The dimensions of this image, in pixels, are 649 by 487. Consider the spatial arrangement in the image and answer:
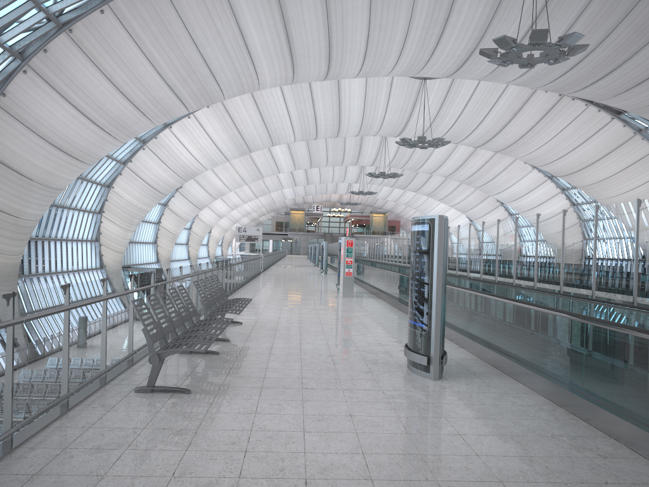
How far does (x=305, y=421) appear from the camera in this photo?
471 centimetres

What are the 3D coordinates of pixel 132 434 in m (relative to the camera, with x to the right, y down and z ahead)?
(-1.44, 1.44, 4.23)

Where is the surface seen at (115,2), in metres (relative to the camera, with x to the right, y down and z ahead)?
(-8.57, -9.87, 23.07)

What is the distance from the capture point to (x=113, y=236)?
152 ft

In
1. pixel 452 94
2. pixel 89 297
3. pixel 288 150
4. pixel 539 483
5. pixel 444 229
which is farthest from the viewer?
pixel 288 150

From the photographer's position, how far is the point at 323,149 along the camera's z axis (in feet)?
206

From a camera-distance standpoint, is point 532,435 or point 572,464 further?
point 532,435

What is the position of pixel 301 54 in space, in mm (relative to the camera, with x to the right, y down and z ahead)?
(-1172, -9588, 28485)

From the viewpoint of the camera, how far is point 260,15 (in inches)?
998

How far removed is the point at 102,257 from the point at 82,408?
44417 mm

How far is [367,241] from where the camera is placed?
33.9m

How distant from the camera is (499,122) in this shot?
45.4 metres

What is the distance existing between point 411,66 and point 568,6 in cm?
869

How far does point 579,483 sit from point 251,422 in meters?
2.46

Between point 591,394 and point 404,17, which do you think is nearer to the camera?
point 591,394

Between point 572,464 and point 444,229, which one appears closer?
point 572,464

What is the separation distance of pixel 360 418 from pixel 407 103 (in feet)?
137

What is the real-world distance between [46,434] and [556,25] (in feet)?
94.7

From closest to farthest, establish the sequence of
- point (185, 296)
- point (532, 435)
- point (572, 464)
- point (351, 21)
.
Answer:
point (572, 464) → point (532, 435) → point (185, 296) → point (351, 21)

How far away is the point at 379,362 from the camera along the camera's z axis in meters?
7.31

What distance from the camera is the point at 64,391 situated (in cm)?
488

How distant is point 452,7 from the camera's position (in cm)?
2605

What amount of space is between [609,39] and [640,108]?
8.06 meters
